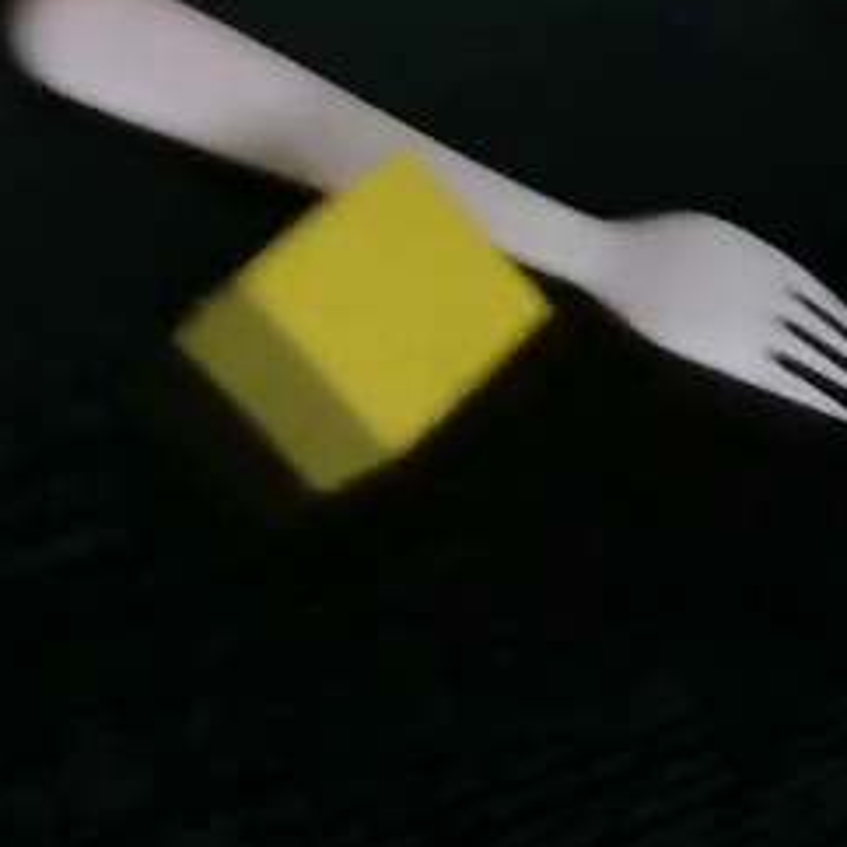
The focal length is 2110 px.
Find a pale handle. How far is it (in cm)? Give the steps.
Position in the image: (113, 43)
Edge pixels: (16, 6), (605, 241)
Apparent span = sqrt((605 - 16)**2 + (241 - 6)**2) = 634 px
Actual span ~ 10.6 cm
Depth = focal length * actual span / apparent span = 2110 * 10.6 / 634 = 35.3 cm
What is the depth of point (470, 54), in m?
0.375
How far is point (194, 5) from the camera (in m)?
0.357
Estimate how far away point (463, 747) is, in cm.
34.0
